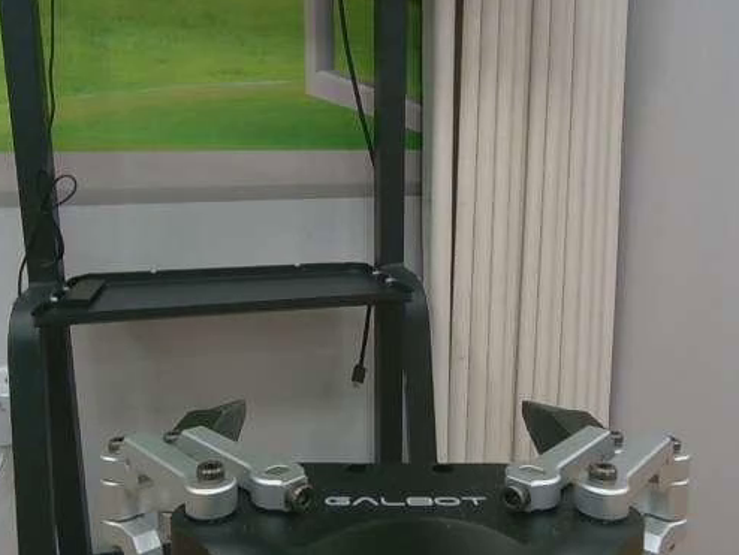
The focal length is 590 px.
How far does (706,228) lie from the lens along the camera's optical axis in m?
0.934

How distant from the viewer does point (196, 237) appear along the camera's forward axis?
0.984m

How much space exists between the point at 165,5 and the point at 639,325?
0.980 metres

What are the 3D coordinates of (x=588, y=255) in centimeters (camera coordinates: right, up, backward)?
(39.2, 4.0, -105.6)

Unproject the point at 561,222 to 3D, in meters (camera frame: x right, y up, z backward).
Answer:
(0.335, 0.097, -1.029)

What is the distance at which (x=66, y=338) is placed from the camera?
0.843 metres

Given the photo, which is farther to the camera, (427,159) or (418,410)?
(427,159)

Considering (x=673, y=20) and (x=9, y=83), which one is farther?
(x=673, y=20)

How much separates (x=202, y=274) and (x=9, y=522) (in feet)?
1.765

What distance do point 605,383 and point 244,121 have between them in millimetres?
814

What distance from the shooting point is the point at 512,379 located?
1.057m

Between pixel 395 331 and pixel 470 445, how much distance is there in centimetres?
26.7

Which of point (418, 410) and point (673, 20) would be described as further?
point (673, 20)

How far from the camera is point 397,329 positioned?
0.962 meters

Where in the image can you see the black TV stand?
(222, 290)

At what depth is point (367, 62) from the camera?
3.323 ft

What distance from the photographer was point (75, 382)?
2.878 feet

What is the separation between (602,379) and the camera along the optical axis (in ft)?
3.646
